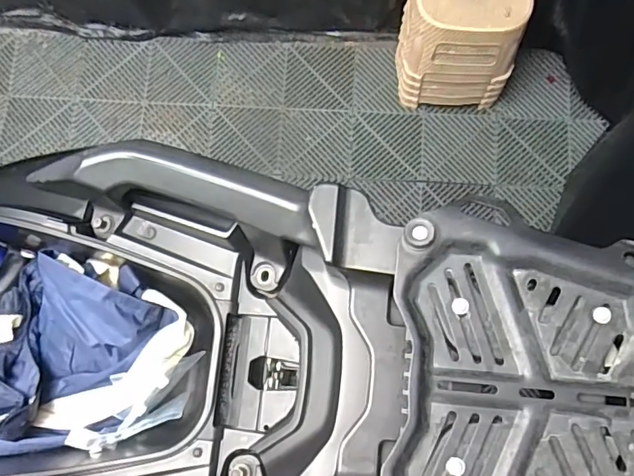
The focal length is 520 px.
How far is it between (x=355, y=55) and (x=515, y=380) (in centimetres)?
132.3

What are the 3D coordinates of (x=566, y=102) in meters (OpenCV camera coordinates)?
(0.695, -0.372, 1.473)

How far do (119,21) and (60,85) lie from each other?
25.2 cm

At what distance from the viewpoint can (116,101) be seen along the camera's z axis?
1550mm

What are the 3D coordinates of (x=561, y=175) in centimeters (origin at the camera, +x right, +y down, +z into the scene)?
(65.6, -16.3, 140.3)

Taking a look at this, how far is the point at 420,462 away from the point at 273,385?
18.1 cm

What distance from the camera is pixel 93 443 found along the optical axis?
547 millimetres

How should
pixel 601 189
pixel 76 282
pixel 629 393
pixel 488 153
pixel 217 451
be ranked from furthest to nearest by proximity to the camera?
pixel 488 153
pixel 601 189
pixel 76 282
pixel 217 451
pixel 629 393

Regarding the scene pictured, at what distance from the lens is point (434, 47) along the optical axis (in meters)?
1.257

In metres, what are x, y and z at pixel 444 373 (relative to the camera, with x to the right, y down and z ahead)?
(0.099, 0.106, 0.391)

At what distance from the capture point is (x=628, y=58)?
1.091 m

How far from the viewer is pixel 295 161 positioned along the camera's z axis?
1.480 metres

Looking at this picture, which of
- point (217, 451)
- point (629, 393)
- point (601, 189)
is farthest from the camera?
point (601, 189)

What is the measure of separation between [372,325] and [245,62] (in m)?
1.304

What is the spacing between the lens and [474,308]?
0.402 m

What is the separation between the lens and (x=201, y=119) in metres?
1.528

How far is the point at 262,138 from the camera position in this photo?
1.501 meters

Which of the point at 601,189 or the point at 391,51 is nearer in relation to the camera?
the point at 601,189

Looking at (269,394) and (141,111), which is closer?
(269,394)

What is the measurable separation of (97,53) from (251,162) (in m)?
0.563

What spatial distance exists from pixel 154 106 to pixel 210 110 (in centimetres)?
16.7

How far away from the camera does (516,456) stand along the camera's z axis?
14.27 inches

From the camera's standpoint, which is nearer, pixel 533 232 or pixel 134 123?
pixel 533 232
